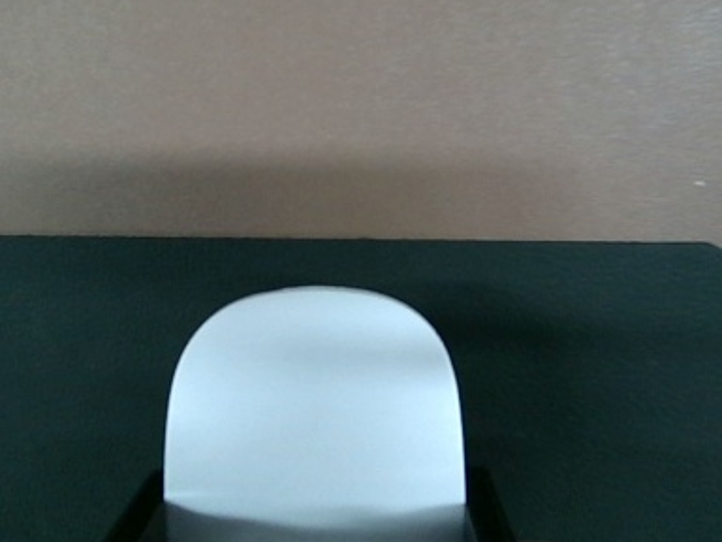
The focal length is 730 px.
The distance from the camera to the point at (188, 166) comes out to 0.178 m.
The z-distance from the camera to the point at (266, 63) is 0.171 m.
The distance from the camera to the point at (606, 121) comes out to 0.165 m.
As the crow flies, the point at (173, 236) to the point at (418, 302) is 0.063 m.
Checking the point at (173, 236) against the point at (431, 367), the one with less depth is the point at (431, 367).
